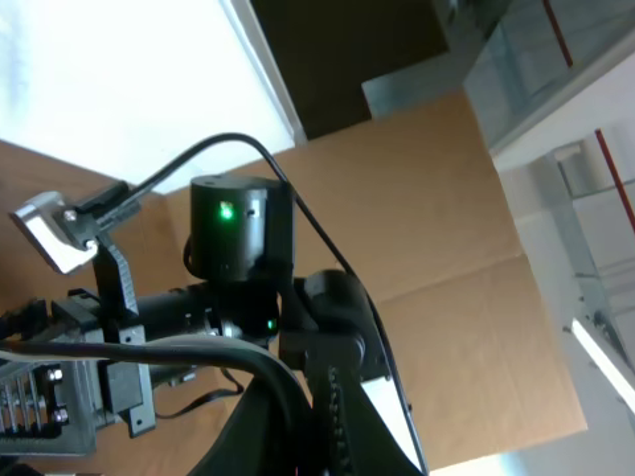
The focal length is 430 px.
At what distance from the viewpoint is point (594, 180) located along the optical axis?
9.799ft

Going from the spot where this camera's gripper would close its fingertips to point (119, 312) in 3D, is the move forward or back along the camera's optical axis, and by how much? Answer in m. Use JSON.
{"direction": "forward", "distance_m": 0.145}

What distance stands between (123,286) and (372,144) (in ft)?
2.783

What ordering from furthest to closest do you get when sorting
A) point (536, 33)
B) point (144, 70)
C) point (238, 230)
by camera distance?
point (536, 33)
point (144, 70)
point (238, 230)

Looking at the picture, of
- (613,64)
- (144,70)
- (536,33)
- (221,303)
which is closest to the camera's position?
(221,303)

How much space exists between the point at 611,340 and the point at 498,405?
261.8 cm

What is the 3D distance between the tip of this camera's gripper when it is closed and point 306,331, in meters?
0.189

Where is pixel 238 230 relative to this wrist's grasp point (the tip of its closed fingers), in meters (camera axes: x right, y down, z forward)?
(-0.047, -0.038, 0.174)

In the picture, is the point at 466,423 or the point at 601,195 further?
the point at 601,195

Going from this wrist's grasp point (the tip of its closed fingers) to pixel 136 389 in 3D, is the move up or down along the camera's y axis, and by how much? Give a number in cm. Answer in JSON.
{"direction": "down", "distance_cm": 4.5}

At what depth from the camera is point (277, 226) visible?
11.11 inches

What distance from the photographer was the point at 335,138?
1.034 metres

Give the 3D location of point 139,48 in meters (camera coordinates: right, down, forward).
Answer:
(-0.201, -0.214, 0.478)

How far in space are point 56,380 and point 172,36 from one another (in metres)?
0.407

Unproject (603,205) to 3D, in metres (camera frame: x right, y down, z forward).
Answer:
(1.953, -0.221, 2.938)

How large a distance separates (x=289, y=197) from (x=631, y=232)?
11.064 ft

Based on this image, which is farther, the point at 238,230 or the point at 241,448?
the point at 238,230

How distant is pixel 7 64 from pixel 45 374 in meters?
0.386

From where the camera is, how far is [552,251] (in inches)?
129.05

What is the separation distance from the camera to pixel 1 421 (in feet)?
0.630

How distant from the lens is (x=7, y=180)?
0.562 metres

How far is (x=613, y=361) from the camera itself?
2730 mm

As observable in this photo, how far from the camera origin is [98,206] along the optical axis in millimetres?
238

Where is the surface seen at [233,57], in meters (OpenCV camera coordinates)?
(-0.112, -0.239, 0.566)

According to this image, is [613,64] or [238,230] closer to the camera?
[238,230]

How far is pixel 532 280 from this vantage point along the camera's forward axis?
3.131 feet

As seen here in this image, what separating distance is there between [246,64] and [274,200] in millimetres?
387
